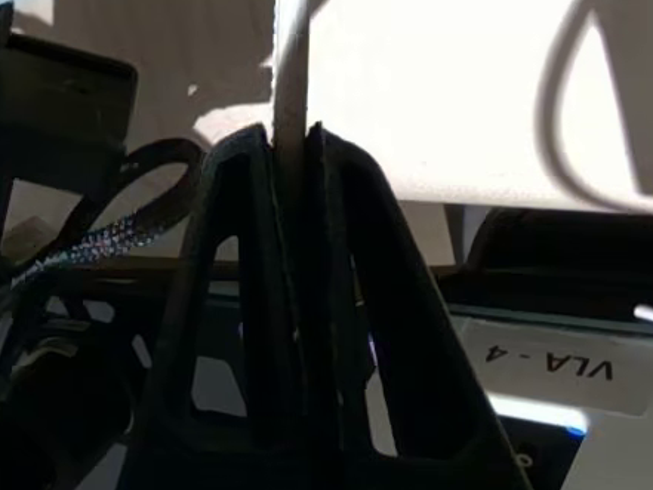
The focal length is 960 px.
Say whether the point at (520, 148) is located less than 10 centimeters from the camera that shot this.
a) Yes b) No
b

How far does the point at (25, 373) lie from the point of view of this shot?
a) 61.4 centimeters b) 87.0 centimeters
a

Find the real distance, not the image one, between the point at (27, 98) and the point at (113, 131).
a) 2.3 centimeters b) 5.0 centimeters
a

